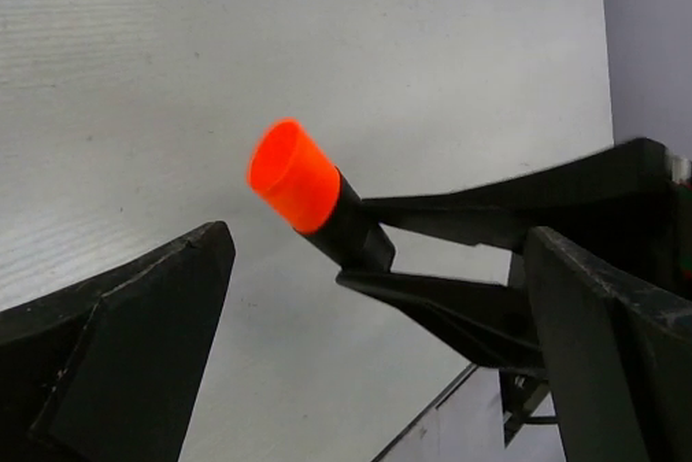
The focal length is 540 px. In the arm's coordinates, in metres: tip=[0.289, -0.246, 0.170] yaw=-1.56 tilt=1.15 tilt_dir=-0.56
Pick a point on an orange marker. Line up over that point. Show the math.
Orange marker: at (291, 172)
Where the gripper would land: (134, 211)
Error right in the image: about -0.001 m
Error up in the image: about 0.018 m
Image right, in the arm's axes = (cos(yaw), sin(yaw)) = (cos(-1.56), sin(-1.56)) = (0.011, -1.000)
Image up, in the arm's axes = (-sin(yaw), cos(yaw)) = (1.000, 0.011)
Move = error right * image right + error up * image up = -0.001 * (0.011, -1.000) + 0.018 * (1.000, 0.011) = (0.018, 0.001) m
Target = tip + move = (0.289, -0.246) + (0.018, 0.001) = (0.307, -0.245) m
Distance to move = sqrt(0.018^2 + 0.001^2) = 0.018 m
Lined up to begin with (within 0.02 m)? 0.018 < 0.02, so yes
